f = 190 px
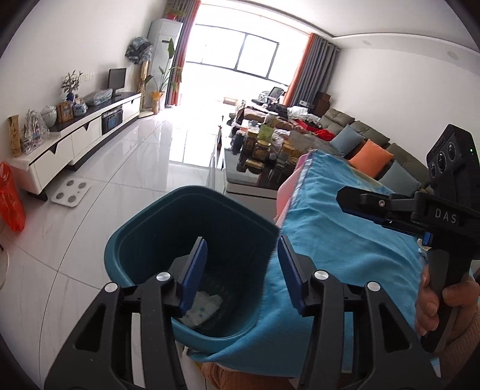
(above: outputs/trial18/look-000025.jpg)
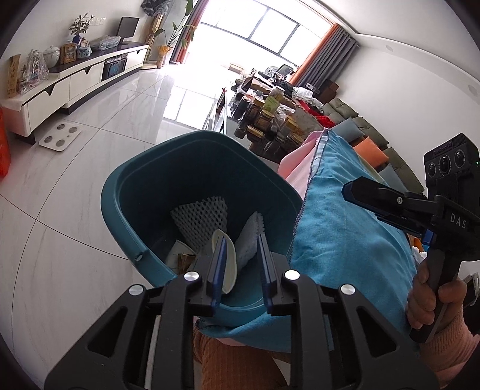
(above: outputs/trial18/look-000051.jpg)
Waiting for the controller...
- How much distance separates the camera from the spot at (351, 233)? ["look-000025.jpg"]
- 20.9 cm
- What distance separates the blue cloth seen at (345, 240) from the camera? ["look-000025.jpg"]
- 19.4 cm
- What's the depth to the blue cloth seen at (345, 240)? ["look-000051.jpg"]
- 13.5 cm
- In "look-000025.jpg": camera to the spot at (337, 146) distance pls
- 214.9 cm
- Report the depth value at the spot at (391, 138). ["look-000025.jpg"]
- 178.4 cm
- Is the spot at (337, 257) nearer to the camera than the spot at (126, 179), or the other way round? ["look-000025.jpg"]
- the spot at (337, 257)
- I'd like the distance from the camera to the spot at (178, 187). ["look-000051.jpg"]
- 27.2 cm
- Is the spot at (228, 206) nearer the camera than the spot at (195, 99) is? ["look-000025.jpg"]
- yes
